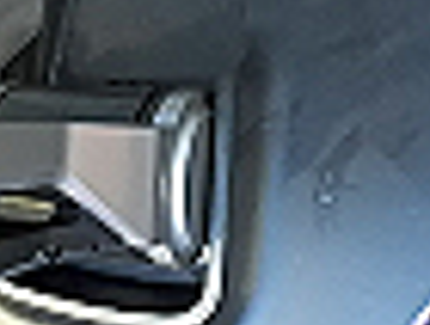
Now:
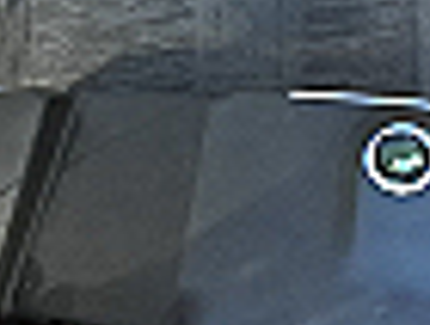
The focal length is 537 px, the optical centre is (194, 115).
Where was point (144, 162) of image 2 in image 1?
out of view
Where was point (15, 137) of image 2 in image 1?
out of view
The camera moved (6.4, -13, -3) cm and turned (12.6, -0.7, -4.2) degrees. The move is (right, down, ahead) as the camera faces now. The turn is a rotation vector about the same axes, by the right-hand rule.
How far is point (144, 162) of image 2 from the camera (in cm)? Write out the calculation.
Match in image 1: out of view, so can't triangulate
Estimated depth ≈ 59.0 cm
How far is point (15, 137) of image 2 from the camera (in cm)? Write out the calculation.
Match in image 1: out of view, so can't triangulate
Estimated depth ≈ 61.5 cm
